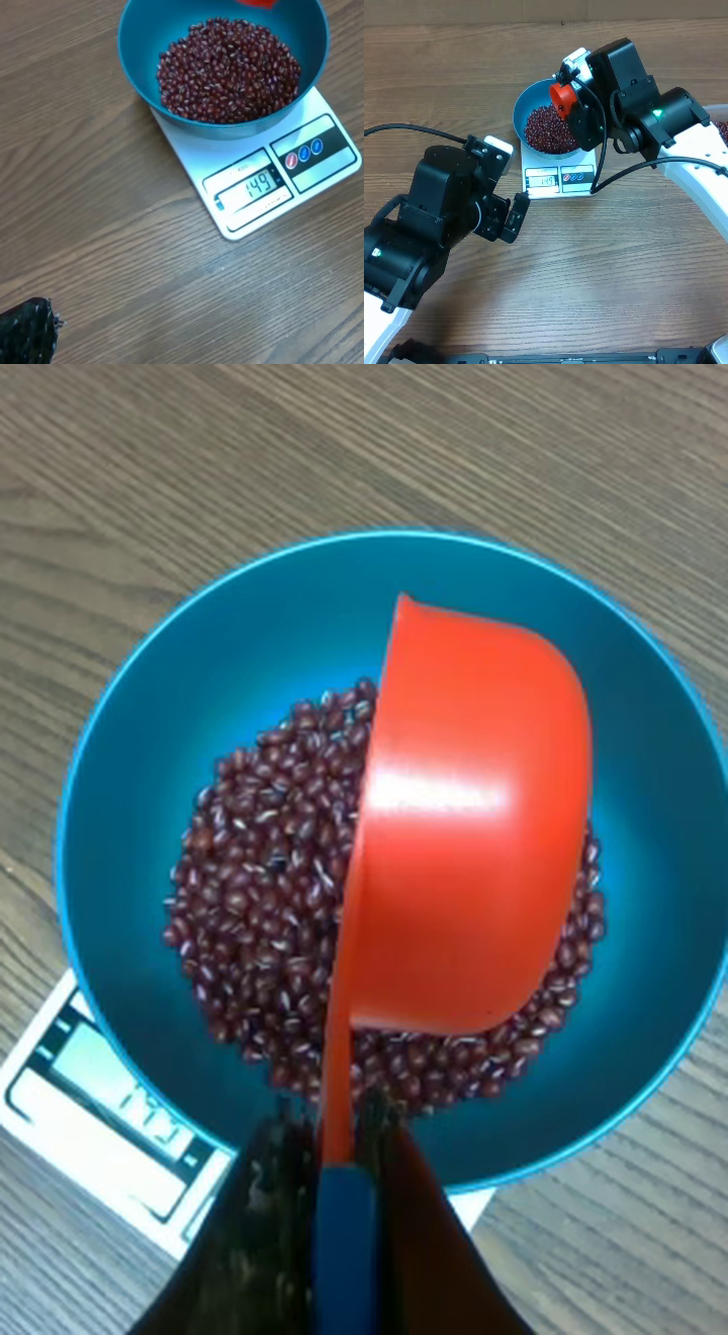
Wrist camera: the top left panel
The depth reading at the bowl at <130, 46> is 31.4cm.
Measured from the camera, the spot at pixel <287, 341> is 30.4cm away.
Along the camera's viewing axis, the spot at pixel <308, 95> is 35.1cm out.
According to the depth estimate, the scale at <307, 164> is 33.5cm from the camera.
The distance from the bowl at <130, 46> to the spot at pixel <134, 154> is 10.8cm.
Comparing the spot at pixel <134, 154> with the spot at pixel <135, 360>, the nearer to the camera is the spot at pixel <135, 360>.
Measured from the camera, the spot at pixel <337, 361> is 29.3cm away.
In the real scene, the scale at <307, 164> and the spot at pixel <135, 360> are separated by 23.0cm, point to point.
